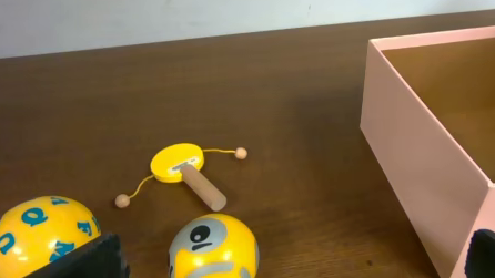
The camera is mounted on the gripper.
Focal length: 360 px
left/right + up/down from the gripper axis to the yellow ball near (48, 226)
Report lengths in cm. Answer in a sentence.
Move the gripper 15.7 centimeters left and 8.4 centimeters down.

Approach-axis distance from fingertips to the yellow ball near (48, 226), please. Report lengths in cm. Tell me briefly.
About 10.1 centimeters, forward only.

